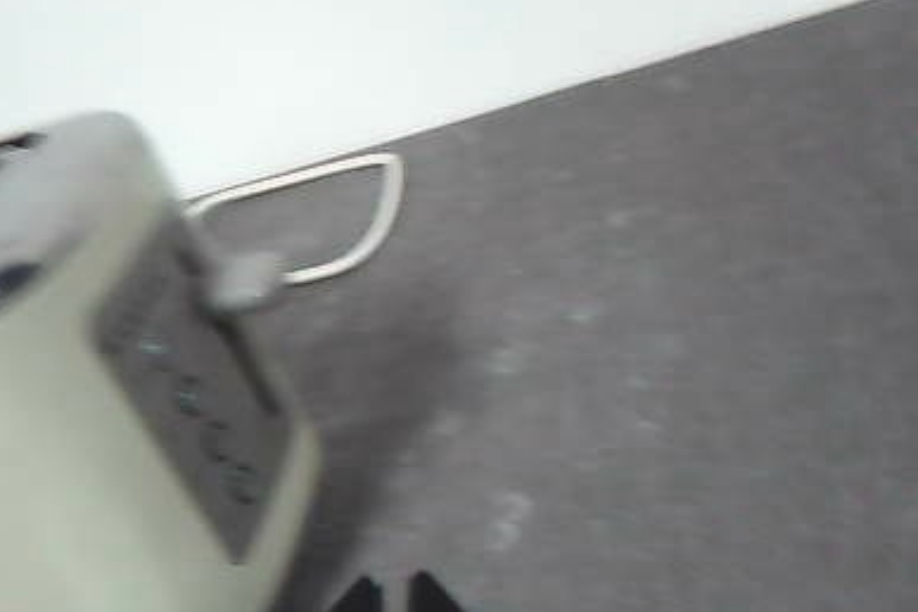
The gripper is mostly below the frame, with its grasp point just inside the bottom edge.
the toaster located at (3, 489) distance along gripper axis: 7.3 in
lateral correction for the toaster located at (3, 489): left
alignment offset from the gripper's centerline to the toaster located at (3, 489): left by 4.6 in, then down by 3.4 in
